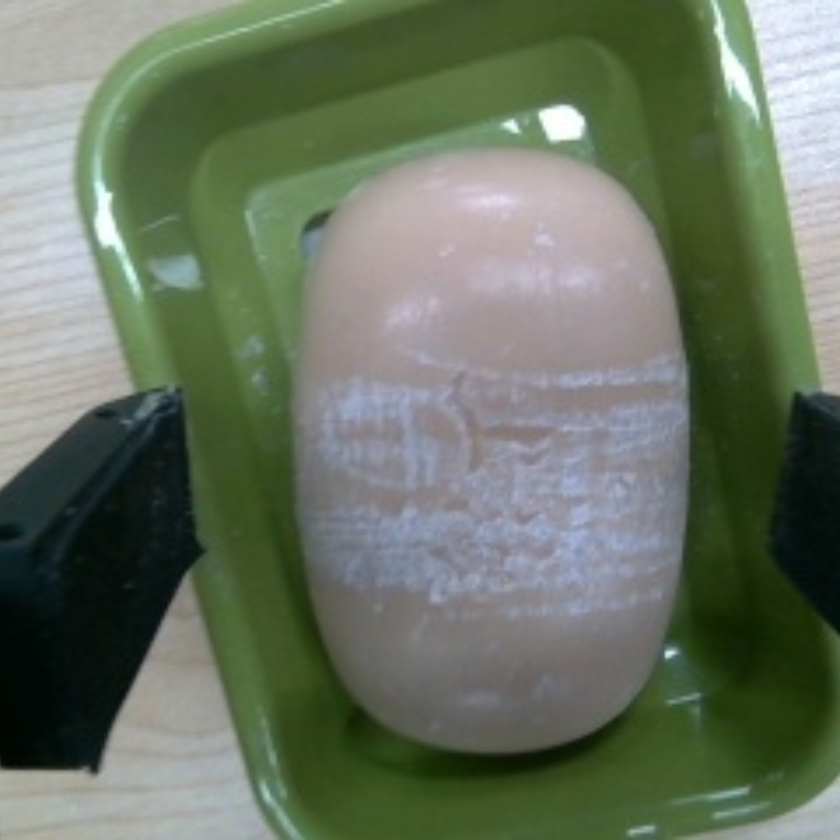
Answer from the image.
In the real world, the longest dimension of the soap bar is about three inches.
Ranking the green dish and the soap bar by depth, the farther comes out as the green dish.
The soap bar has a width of two inches.
